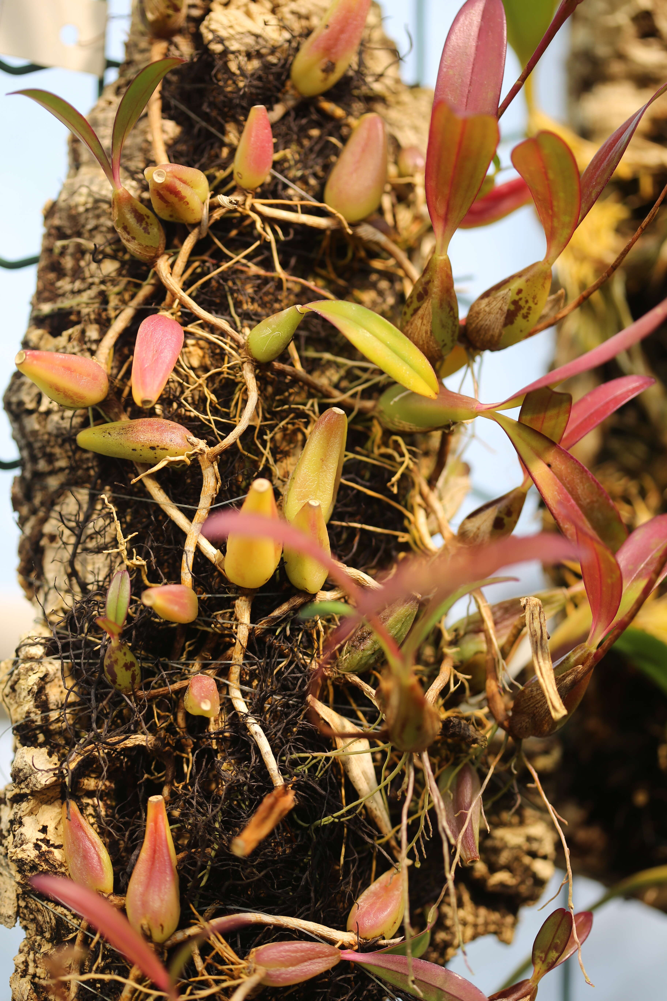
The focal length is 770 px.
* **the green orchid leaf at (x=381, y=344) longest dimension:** 27 mm
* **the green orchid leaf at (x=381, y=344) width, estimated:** 8 mm
